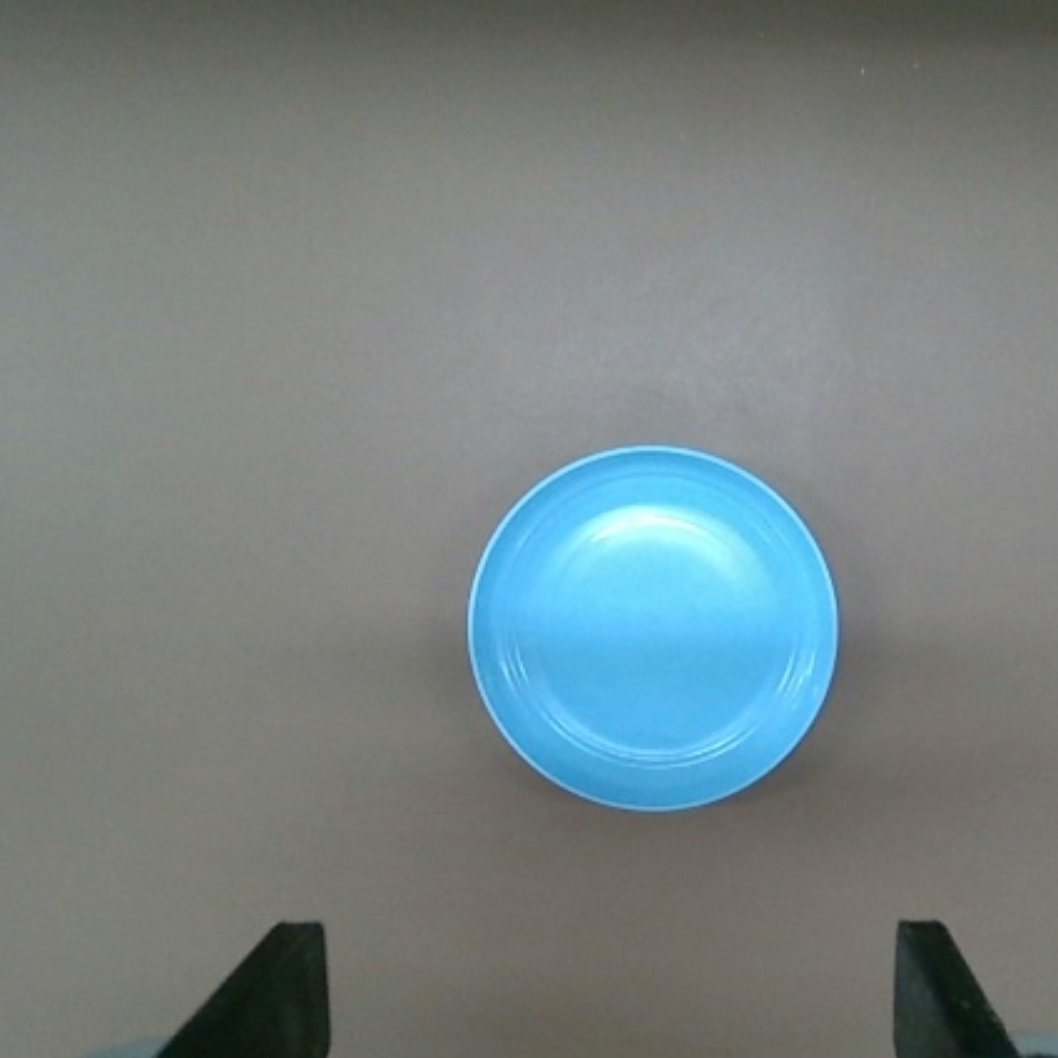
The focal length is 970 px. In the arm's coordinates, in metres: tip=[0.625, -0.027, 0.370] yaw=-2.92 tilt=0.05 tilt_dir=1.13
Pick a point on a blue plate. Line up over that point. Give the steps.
Blue plate: pixel (653, 628)
Spot straight below the gripper: (677, 606)
Offset right in the picture ≈ -0.013 m
Offset up in the picture ≈ -0.012 m
Picture right, in the arm's axes = (cos(yaw), sin(yaw)) = (cos(-2.92), sin(-2.92)) = (-0.976, -0.220)
Picture up, in the arm's axes = (-sin(yaw), cos(yaw)) = (0.220, -0.976)
Move = offset right * picture right + offset up * picture up = -0.013 * (-0.976, -0.220) + (-0.012) * (0.220, -0.976) = (0.010, 0.015) m
Goal = tip + move = (0.625, -0.027) + (0.010, 0.015) = (0.635, -0.012) m
Length of the move = sqrt(0.010^2 + 0.015^2) = 0.018 m
Lined up before the move (within 0.02 m)? 0.018 < 0.02, so yes
